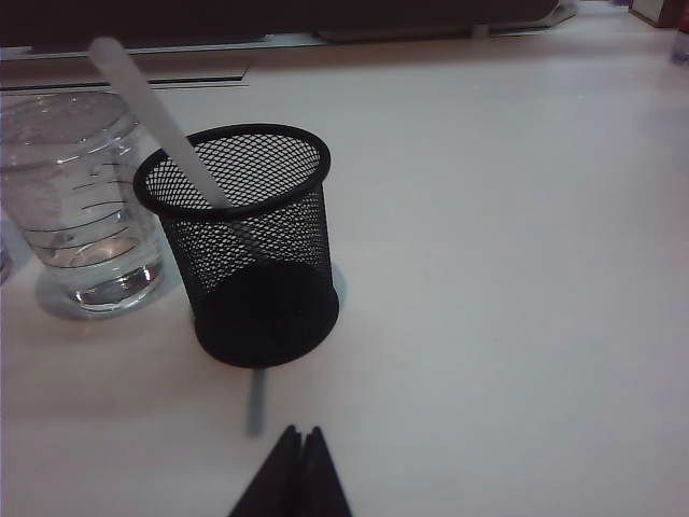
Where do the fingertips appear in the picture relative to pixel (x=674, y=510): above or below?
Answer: In the picture, the fingertips are above pixel (x=674, y=510).
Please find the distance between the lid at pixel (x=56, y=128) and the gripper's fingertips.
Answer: That's about 226 millimetres.
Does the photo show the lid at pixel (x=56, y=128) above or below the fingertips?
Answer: In the photo, the lid at pixel (x=56, y=128) is above the fingertips.
